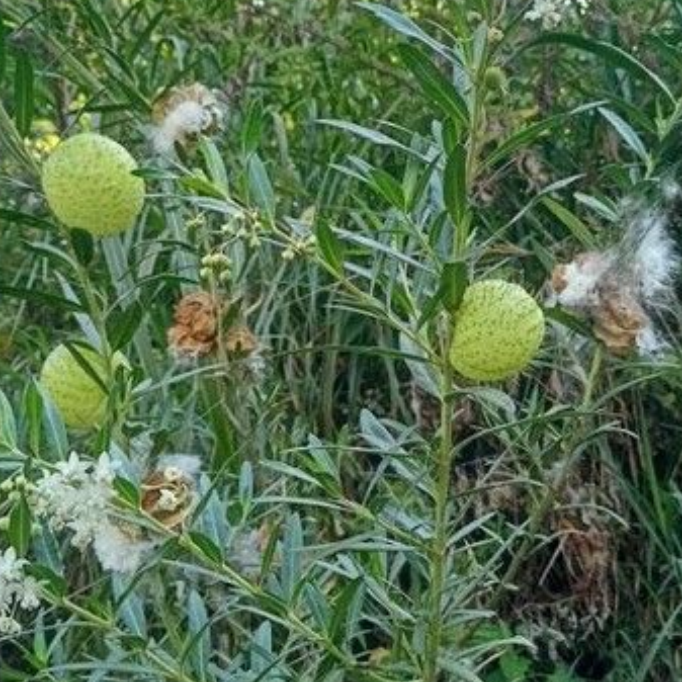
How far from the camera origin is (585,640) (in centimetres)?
175

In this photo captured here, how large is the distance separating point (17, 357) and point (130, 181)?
1222 mm

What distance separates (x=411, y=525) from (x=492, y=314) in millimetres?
252

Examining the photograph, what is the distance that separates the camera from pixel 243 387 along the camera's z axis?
1.29 m

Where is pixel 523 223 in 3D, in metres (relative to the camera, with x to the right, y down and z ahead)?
(0.23, -0.15, 1.90)

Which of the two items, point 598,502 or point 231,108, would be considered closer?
point 598,502

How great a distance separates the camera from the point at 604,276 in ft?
3.68

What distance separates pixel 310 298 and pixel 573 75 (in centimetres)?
45

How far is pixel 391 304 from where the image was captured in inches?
46.7

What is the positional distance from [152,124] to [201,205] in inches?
4.1

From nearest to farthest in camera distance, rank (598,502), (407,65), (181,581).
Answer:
(407,65) → (181,581) → (598,502)

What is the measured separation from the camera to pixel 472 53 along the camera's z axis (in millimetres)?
1071

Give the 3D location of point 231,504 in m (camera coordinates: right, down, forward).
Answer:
(-0.09, 0.13, 1.20)

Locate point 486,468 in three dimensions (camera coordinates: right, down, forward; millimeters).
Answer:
(171, 150, 1772)

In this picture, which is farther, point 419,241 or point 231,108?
point 231,108

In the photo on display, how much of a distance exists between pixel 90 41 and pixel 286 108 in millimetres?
816

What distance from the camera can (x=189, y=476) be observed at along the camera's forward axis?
1.13 metres

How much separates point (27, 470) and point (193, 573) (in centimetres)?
16

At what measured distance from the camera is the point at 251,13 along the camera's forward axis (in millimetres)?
2320

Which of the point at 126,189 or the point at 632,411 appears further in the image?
the point at 632,411

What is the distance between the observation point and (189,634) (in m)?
1.22

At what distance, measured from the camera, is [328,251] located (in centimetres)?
109

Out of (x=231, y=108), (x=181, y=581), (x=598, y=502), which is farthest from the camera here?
(x=231, y=108)
